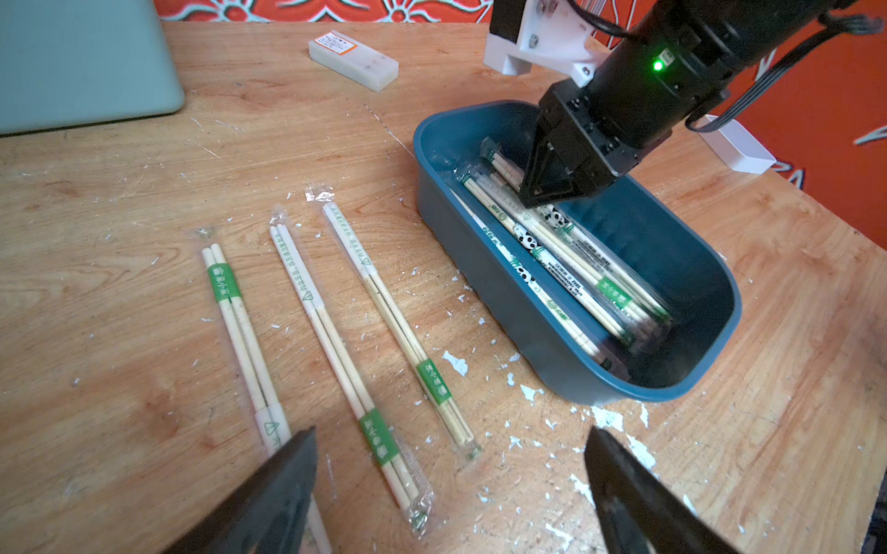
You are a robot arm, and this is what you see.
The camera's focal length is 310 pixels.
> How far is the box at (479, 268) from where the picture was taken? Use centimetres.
I'd estimate 22.3 centimetres.
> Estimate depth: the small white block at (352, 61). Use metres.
Looks like 0.363 metres.
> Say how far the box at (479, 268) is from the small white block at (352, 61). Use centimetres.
About 30.0 centimetres.
